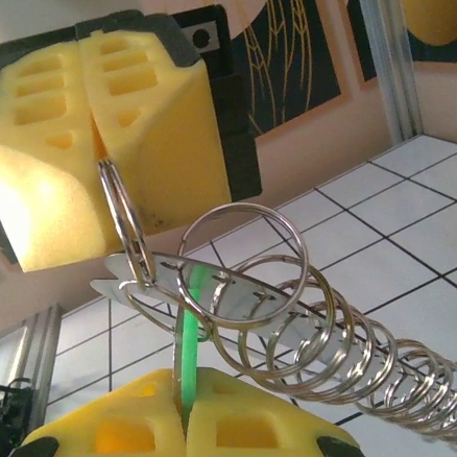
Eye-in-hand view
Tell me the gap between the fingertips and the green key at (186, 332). 0.9 inches
